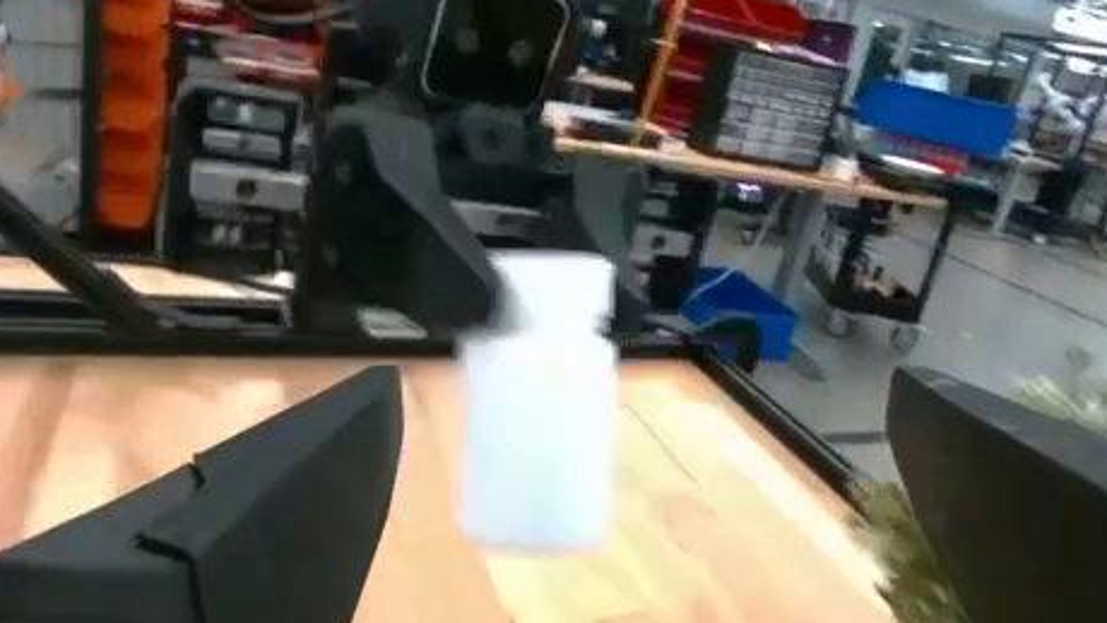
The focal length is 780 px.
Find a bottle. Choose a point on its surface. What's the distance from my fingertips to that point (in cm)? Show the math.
Where the fingertips would meet: at (641, 397), depth ≈ 10.9 cm
Bottle: at (540, 359), depth ≈ 19.0 cm
Ahead = object depth - fingertip depth = 19.0 - 10.9 = 8.1 cm
Right of the fingertips ≈ -1.7 cm
Down from the fingertips ≈ 0.5 cm
Distance = sqrt(ahead^2 + right^2 + down^2) = sqrt(8.1^2 + (-1.7)^2 + 0.5^2) = 8.3 cm
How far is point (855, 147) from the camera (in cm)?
312.7
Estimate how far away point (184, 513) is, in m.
0.06
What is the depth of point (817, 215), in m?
3.14
